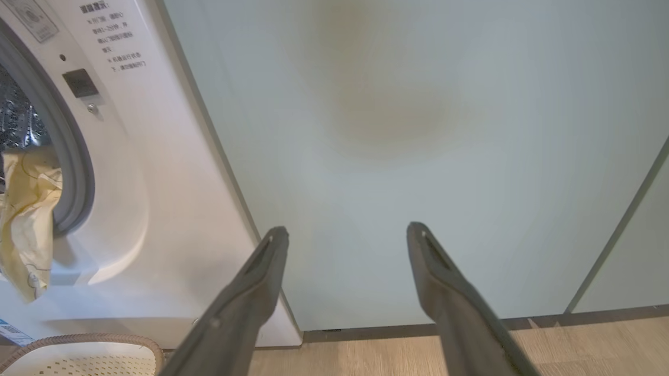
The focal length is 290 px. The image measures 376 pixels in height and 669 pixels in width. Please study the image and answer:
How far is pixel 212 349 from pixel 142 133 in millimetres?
255

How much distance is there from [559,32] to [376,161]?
0.166 metres

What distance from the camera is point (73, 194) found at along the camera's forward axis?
0.330m

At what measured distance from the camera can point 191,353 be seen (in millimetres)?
61

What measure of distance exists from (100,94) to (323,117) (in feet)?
0.654

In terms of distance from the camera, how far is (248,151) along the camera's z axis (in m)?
0.265

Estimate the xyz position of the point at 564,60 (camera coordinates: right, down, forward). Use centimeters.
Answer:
(17.5, -9.8, 20.6)

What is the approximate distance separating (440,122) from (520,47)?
0.253 feet

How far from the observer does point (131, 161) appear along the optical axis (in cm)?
29.8

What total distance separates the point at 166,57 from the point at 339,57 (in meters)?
0.130

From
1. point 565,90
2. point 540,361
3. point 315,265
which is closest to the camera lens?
point 565,90

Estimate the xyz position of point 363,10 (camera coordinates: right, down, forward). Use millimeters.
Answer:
(20, -121, 196)

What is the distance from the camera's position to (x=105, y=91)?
0.840ft

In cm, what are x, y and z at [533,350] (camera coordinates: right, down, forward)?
(34.4, 28.0, 45.8)

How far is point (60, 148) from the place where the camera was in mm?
295

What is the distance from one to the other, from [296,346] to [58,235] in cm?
39.6

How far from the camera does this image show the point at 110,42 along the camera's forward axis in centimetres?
21.5

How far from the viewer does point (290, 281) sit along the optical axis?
380 mm

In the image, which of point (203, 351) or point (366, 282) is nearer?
point (203, 351)

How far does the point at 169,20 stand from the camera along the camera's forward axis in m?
0.207

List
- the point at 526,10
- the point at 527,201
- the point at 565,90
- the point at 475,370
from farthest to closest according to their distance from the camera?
1. the point at 527,201
2. the point at 565,90
3. the point at 526,10
4. the point at 475,370

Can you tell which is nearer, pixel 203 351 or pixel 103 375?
pixel 203 351

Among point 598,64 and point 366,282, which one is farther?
point 366,282
